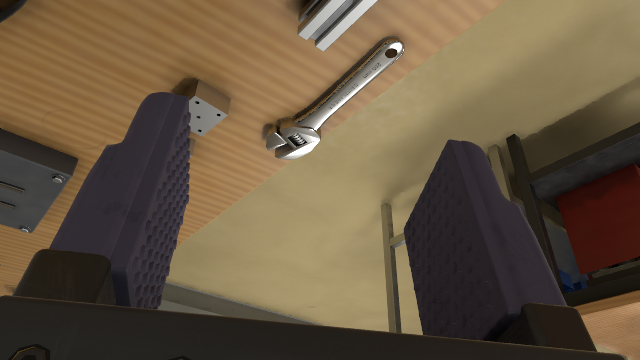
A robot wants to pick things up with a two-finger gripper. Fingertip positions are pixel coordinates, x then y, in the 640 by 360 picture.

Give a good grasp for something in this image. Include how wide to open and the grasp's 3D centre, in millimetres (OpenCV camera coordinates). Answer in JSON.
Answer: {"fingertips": [[315, 91], [344, 111]], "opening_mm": 44, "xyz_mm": [11, -84, 497]}

